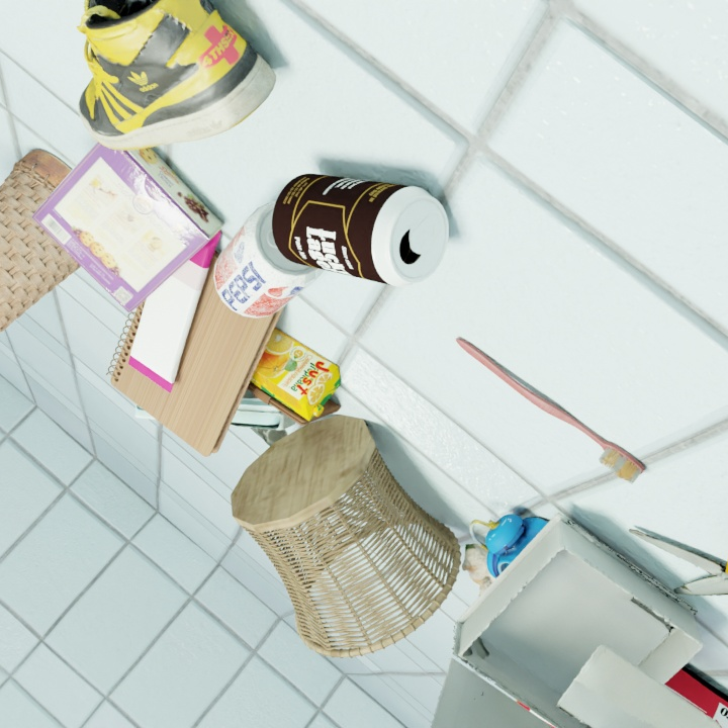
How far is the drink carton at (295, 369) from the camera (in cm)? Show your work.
Edges: (261, 354), (333, 398)
Actual size ≈ 9.4 cm
Size in the image = √((333 - 261)² + (398 - 354)²) = 84 px
Focal length ≈ 930 px
Depth = focal length · actual size / size in the image = 930 · 9.4 / 84 = 104.1 cm
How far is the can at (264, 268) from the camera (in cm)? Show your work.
Edges: (268, 203), (251, 318)
Actual size ≈ 10.4 cm
Size in the image = √((268 - 251)² + (318 - 203)²) = 116 px
Depth = focal length · actual size / size in the image = 930 · 10.4 / 116 = 83.4 cm
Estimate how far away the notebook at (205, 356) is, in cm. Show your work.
Edges: (210, 280), (149, 415)
Actual size ≈ 16.5 cm
Size in the image = √((210 - 149)² + (415 - 280)²) = 148 px
Depth = focal length · actual size / size in the image = 930 · 16.5 / 148 = 103.7 cm
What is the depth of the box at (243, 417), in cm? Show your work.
Edges: (136, 408), (292, 420)
Actual size ≈ 19.5 cm
Size in the image = √((292 - 136)² + (420 - 408)²) = 156 px
Depth = focal length · actual size / size in the image = 930 · 19.5 / 156 = 116.2 cm
